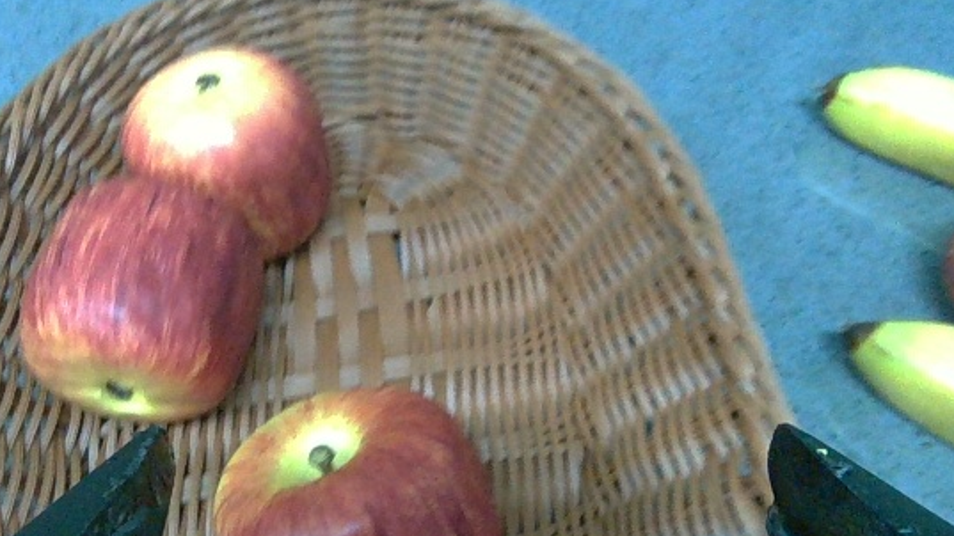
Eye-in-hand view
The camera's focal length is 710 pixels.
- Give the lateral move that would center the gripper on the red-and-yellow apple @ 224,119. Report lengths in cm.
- 6.1 cm to the left, more or less.
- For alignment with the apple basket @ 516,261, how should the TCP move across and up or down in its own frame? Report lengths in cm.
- It's 3.8 cm to the right and 5.8 cm down.
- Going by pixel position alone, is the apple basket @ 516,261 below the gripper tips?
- No.
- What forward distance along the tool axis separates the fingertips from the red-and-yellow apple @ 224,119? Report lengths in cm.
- Approx. 13.6 cm.
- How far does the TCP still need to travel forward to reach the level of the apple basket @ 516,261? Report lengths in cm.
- That'd be 16.4 cm.
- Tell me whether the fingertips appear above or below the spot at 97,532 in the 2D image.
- The fingertips appear above the spot at 97,532 in the 2D image.
